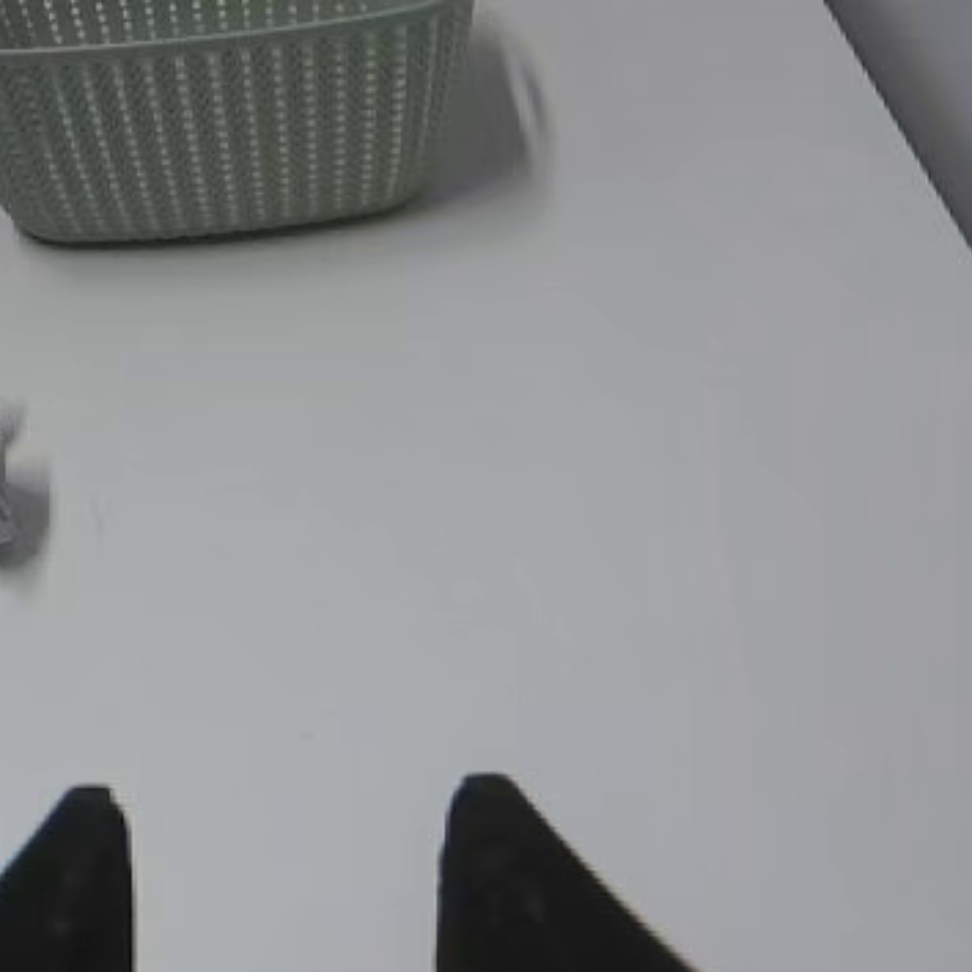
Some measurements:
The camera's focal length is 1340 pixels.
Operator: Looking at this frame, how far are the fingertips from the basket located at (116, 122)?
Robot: 392 millimetres.
